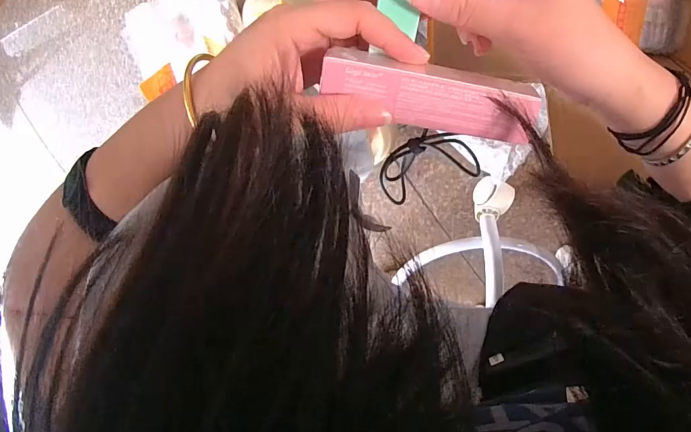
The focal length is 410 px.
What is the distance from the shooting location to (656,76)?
0.467ft

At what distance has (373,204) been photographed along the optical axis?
0.611 meters

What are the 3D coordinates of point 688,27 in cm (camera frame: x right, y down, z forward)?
(29.8, -16.5, 24.3)

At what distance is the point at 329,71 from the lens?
185mm

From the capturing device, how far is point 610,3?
0.265 meters

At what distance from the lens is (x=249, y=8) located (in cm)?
38.2

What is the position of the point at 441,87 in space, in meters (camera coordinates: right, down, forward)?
(0.043, -0.059, 0.179)

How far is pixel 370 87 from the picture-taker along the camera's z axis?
0.609 ft

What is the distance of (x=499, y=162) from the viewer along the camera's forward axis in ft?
1.672

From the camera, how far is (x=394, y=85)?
7.18 inches

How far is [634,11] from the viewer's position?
0.265 m
